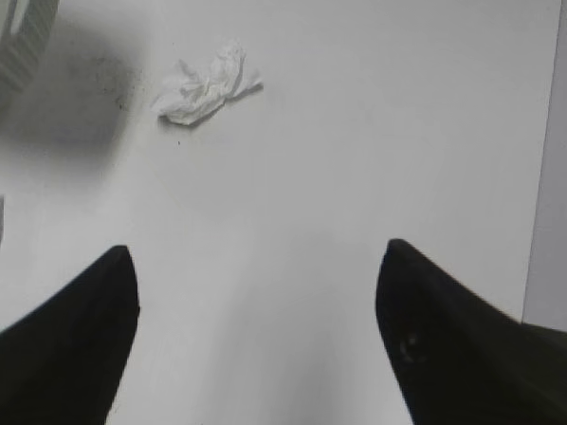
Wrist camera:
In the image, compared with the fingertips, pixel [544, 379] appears lower.
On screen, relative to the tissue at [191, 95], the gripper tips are lower.
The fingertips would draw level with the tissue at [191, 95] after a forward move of 0.279 m.
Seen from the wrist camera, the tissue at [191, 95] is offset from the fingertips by 0.052 m left.
